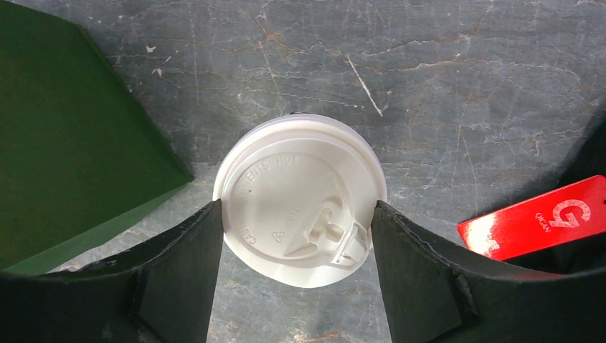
[request] In the real world, how wide is the round white plastic sip lid? (Unit: cm)
[reply] About 7.6 cm, judging by the image.
[request] Guess how far the red tag is from the lens. (Unit: cm)
[reply] 27.7 cm, roughly.
[request] What distance is the round white plastic sip lid from the camera at? (Unit: cm)
[reply] The camera is 14.2 cm from the round white plastic sip lid.
[request] Kindly provide the distance between the round white plastic sip lid at (299, 184) and the red tag at (560, 217). (Unit: cm)
[reply] Best guess: 27.3 cm.
